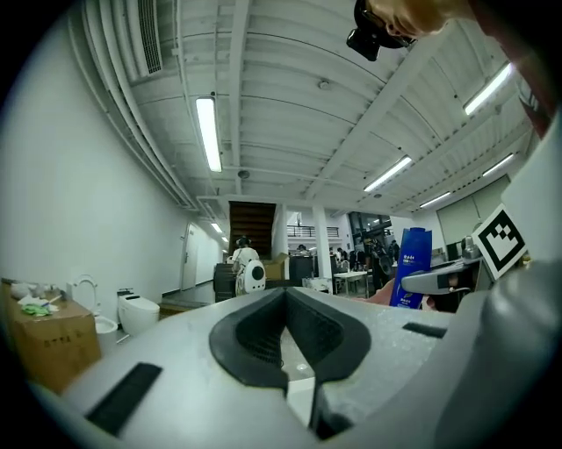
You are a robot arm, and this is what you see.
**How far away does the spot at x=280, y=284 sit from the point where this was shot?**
219.8 cm.

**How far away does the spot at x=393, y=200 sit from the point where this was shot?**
376.4 cm.

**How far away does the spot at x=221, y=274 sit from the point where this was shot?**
253.5 cm.

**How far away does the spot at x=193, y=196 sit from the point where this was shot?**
312.6 cm.

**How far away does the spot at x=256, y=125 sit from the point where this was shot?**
163.0 cm.

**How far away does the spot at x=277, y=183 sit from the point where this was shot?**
304.3 cm.

